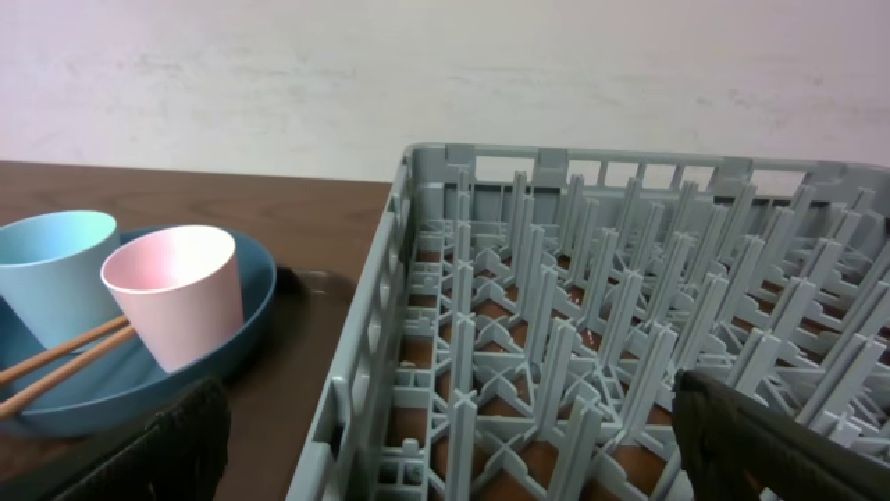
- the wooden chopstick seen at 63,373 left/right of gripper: left
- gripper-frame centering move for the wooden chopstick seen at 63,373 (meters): left 0.213, down 0.097
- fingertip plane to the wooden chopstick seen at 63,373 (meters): 0.125
